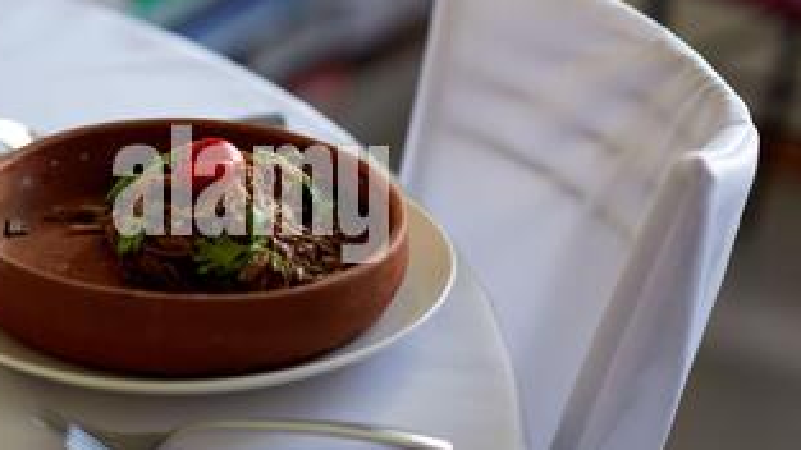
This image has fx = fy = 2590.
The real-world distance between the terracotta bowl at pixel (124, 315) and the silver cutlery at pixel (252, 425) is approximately 3.0 in.
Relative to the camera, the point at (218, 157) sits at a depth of 47.8 in.
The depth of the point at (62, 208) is 52.0 in.
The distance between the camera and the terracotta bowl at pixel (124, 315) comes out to 46.0 in.
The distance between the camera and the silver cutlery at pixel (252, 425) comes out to 45.8 in.
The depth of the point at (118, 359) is 46.6 in.
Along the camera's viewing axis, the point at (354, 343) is 48.1 in out.
